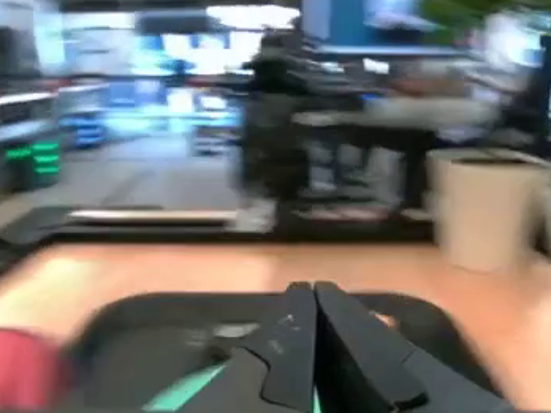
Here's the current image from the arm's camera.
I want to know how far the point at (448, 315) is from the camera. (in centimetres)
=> 50.9 centimetres
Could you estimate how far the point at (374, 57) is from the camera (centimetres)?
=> 120.2 centimetres
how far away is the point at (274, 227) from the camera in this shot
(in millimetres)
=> 773 millimetres
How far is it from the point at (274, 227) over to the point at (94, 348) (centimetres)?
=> 36.2 centimetres
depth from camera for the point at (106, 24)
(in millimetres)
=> 5329 millimetres
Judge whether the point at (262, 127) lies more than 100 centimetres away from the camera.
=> No
